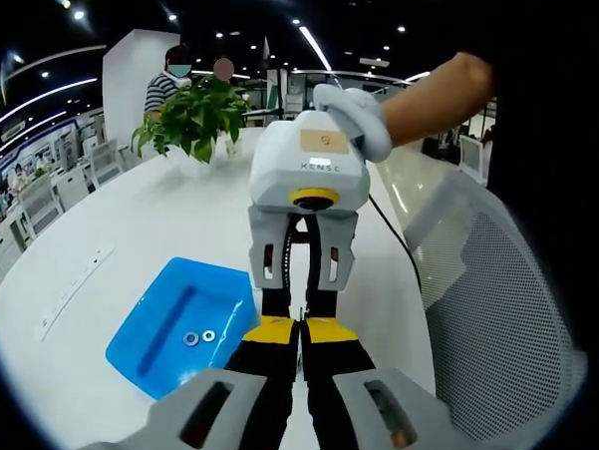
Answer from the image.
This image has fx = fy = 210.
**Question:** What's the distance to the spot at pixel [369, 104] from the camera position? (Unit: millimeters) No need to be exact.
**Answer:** It's roughly 100 mm from the lens.

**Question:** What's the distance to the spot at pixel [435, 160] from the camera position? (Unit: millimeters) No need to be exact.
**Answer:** It's roughly 4170 mm from the lens.

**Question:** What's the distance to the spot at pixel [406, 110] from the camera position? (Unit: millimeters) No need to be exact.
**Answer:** It's roughly 190 mm from the lens.

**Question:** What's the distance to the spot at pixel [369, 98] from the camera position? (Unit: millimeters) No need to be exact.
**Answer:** It's roughly 101 mm from the lens.

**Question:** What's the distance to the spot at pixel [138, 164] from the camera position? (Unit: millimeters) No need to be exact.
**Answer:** It's roughly 2123 mm from the lens.

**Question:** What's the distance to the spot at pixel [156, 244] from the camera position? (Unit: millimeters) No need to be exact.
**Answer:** It's roughly 339 mm from the lens.

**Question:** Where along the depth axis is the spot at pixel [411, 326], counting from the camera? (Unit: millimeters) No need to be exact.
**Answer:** Approximately 213 mm.

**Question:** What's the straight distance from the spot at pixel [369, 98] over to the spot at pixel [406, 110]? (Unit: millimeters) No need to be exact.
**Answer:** The distance is about 132 mm.

